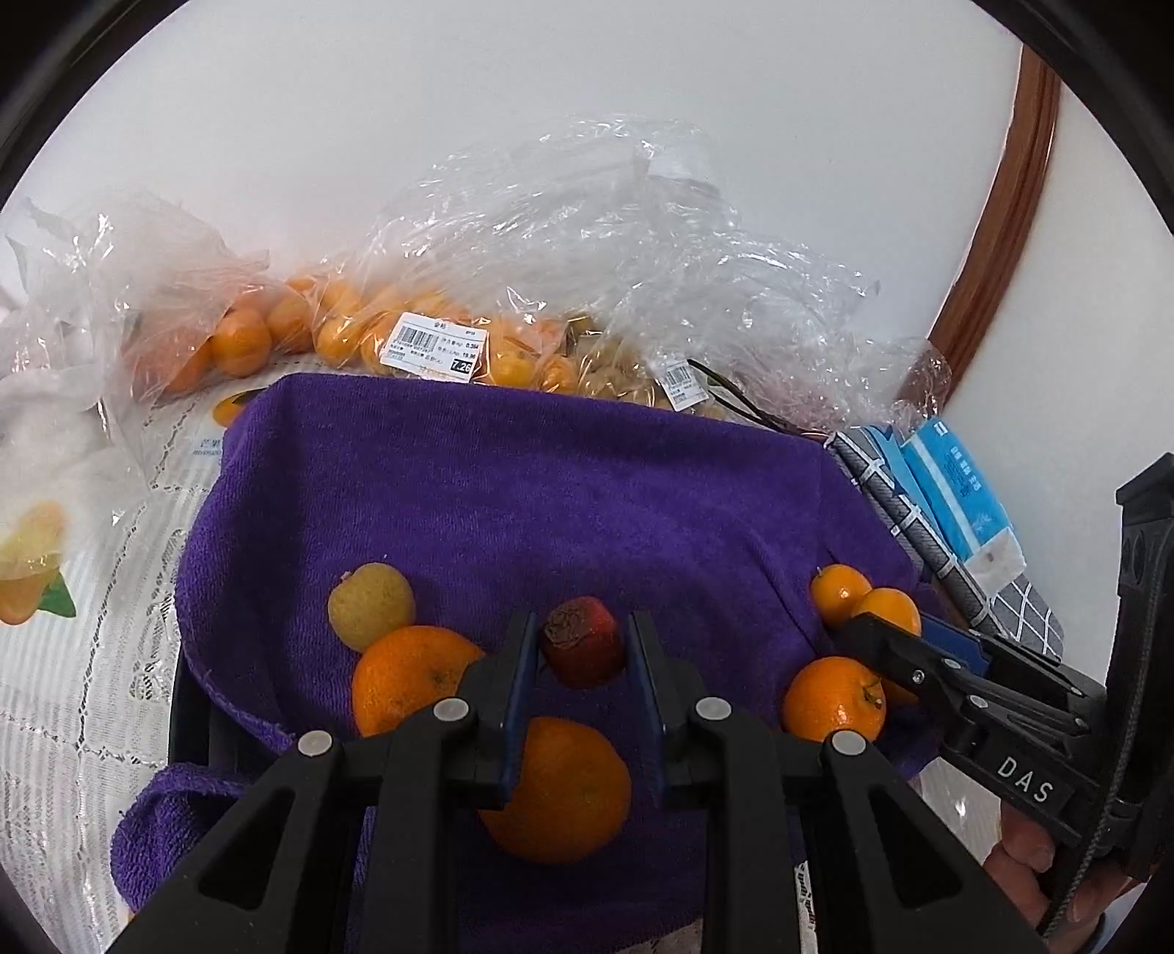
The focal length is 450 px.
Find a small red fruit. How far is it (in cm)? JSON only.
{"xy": [580, 641], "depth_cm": 10.9}
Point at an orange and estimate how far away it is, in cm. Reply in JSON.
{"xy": [569, 806], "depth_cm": 8.6}
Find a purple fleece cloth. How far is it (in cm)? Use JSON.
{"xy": [503, 498], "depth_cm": 19.5}
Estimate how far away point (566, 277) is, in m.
0.28
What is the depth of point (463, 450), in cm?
19.5
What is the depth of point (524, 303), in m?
0.26
